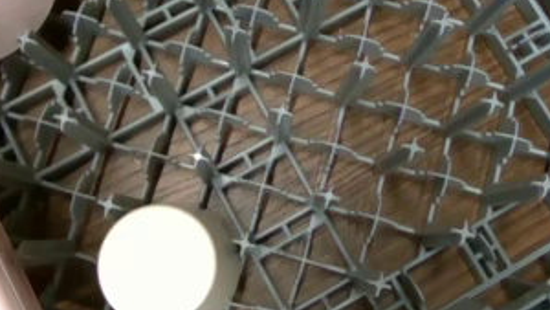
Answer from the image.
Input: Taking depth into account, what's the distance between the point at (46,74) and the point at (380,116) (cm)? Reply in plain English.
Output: approx 23.2 centimetres
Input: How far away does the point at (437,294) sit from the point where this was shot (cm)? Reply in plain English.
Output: Its depth is about 39.5 centimetres.
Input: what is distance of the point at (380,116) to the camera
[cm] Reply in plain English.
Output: Close to 41.0 centimetres.
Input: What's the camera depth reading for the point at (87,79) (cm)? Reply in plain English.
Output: The depth is 40.6 centimetres.
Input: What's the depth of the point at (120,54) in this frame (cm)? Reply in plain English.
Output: Maybe 40.8 centimetres.
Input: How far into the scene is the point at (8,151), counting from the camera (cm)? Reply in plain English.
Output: Close to 40.0 centimetres.
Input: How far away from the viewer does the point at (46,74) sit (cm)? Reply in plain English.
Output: Its depth is about 40.8 centimetres.
